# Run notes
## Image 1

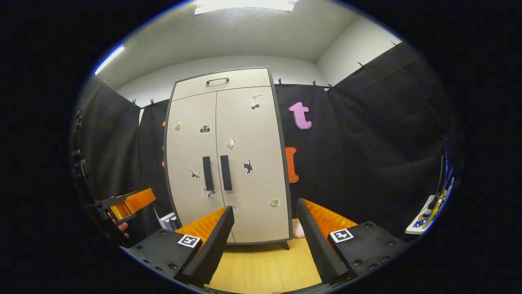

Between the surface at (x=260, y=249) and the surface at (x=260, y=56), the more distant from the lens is the surface at (x=260, y=56).
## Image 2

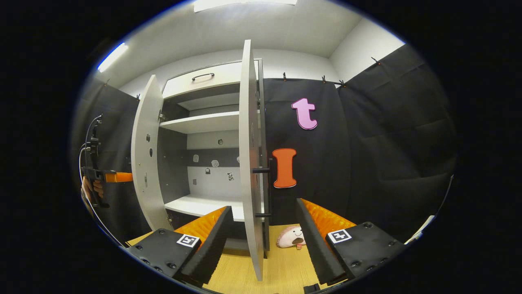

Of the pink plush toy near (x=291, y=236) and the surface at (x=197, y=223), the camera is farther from the pink plush toy near (x=291, y=236).
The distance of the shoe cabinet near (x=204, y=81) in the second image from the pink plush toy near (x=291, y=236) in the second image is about 101 centimeters.
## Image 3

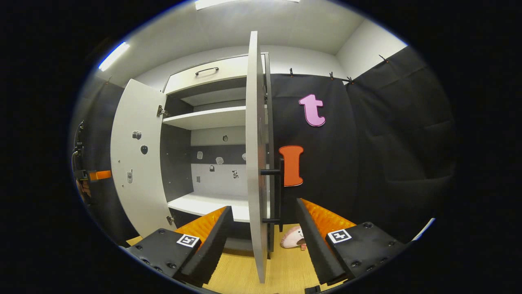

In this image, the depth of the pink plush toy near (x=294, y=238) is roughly 55 centimeters.
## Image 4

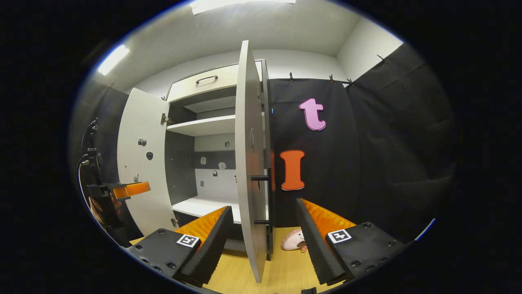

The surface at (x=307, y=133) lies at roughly 89 centimeters from the camera.
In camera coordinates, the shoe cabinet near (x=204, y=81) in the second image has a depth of 48 centimeters.
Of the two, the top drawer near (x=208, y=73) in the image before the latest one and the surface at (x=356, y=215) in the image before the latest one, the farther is the surface at (x=356, y=215) in the image before the latest one.
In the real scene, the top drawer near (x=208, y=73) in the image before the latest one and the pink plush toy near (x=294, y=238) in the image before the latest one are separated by 103 centimeters, point to point.
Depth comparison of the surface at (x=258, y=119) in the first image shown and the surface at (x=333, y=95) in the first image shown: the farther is the surface at (x=333, y=95) in the first image shown.
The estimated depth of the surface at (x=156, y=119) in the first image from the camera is 92 centimeters.
